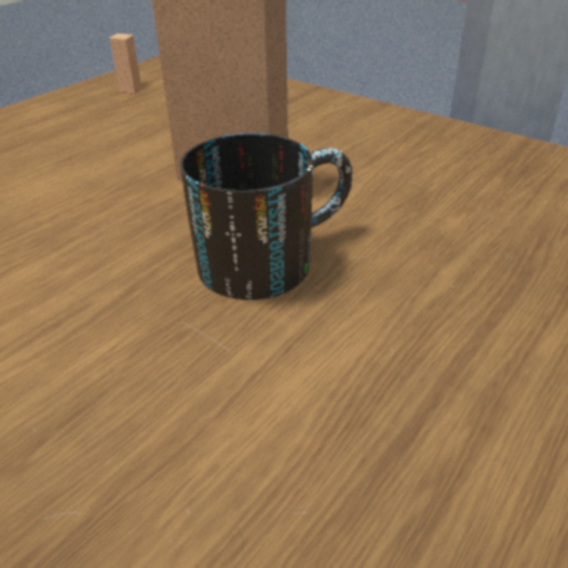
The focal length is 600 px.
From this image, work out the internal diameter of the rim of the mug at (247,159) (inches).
2.9
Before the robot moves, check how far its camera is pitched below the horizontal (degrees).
37
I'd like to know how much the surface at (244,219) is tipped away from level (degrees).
89
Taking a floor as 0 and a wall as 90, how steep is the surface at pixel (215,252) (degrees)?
88
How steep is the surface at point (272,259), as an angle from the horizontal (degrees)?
88
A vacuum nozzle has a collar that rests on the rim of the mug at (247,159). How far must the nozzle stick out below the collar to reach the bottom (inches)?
2.8
